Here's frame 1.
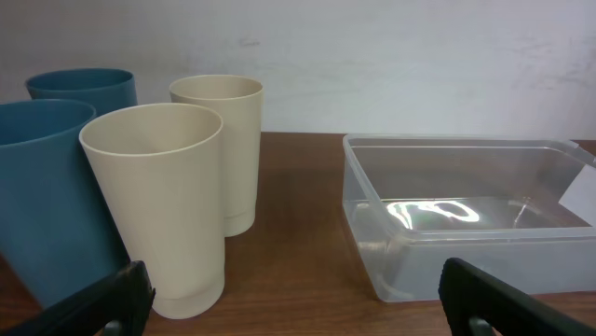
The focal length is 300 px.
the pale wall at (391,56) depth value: 0.576 m
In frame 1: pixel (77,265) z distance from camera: 0.232 m
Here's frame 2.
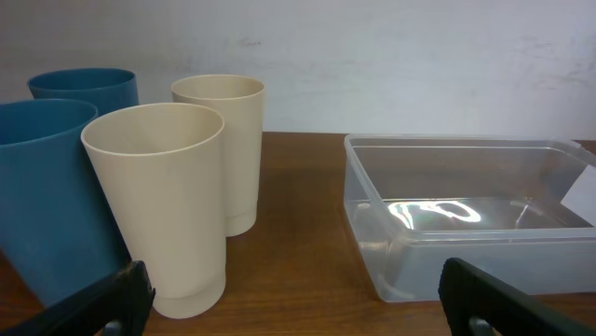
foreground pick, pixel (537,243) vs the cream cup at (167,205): the cream cup at (167,205)
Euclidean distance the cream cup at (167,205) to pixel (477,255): 0.240 m
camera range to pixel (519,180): 0.439 m
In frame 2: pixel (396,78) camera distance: 0.597 m
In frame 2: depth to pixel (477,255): 0.245 m
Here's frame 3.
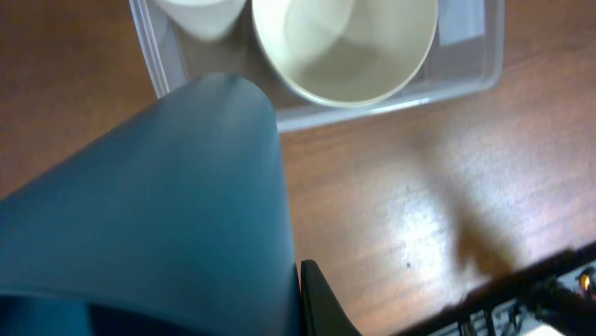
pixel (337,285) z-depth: 0.416 m
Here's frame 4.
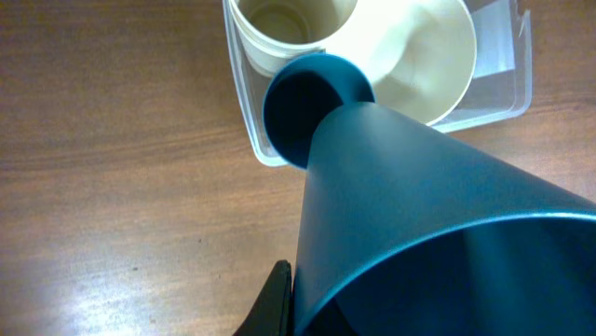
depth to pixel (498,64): 0.368 m
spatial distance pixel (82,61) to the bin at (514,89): 0.520 m
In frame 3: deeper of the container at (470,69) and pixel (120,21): the container at (470,69)
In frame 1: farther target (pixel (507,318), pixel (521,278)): pixel (521,278)
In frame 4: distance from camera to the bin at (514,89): 0.356 m
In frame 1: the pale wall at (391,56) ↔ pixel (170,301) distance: 0.541 m
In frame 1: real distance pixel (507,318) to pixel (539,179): 0.474 m
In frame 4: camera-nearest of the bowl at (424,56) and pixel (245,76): pixel (245,76)
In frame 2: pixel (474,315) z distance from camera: 0.080 m
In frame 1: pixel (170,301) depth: 0.246 m
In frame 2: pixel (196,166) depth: 0.187 m
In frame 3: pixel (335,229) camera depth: 0.399 m
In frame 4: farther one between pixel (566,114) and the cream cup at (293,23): pixel (566,114)
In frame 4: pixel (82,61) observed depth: 0.362 m
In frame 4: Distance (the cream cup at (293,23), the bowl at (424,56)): 0.169 m
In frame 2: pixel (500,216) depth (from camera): 0.418 m
